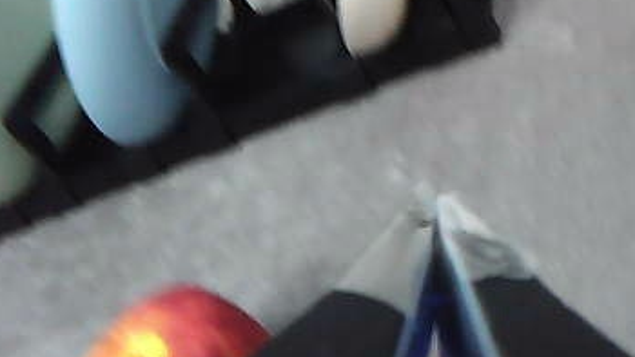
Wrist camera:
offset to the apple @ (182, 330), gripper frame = left 9.3 centimetres, down 13.0 centimetres, forward 12.9 centimetres
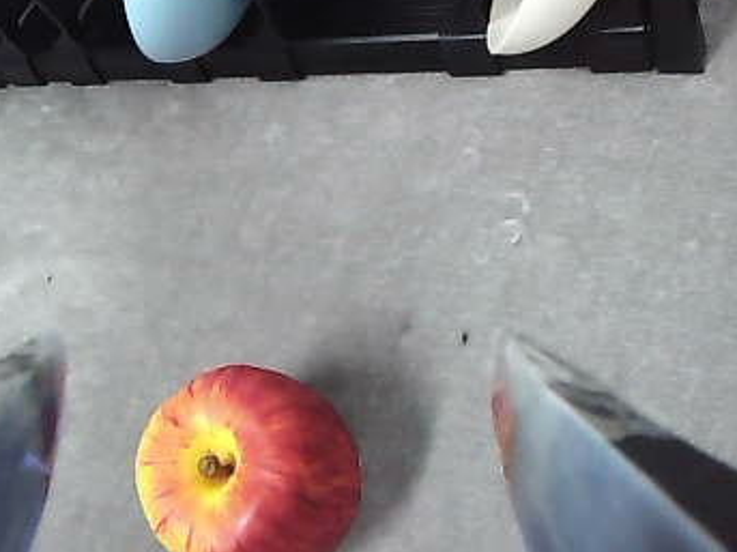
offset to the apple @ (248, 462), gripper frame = left 1.0 centimetres, down 12.4 centimetres, forward 13.6 centimetres
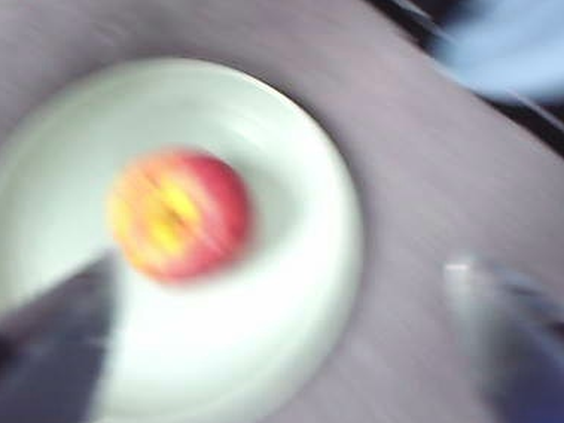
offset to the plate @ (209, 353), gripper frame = left 4.3 centimetres, down 16.0 centimetres, forward 17.2 centimetres
